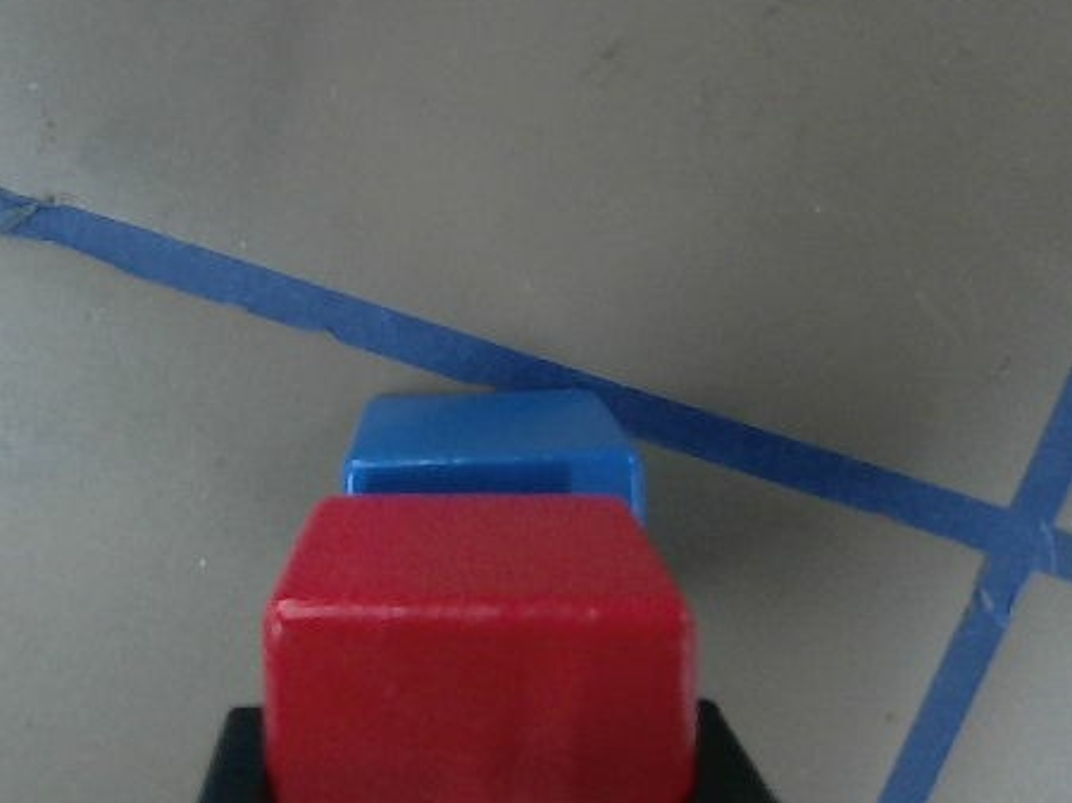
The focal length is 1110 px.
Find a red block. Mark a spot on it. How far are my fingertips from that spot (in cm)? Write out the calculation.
Where the fingertips would meet: pixel (467, 763), depth: about 16.0 cm
Red block: pixel (480, 656), depth: about 13.1 cm
Forward = object depth - fingertip depth = 13.1 - 16.0 = -2.9 cm
Right of the fingertips: about -0.1 cm
Down from the fingertips: about -2.3 cm
Total distance = sqrt(forward^2 + right^2 + down^2) = sqrt((-2.9)^2 + (-0.1)^2 + (-2.3)^2) = 3.7 cm
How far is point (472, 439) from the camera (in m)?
0.194
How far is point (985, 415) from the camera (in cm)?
22.6
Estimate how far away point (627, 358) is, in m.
0.227
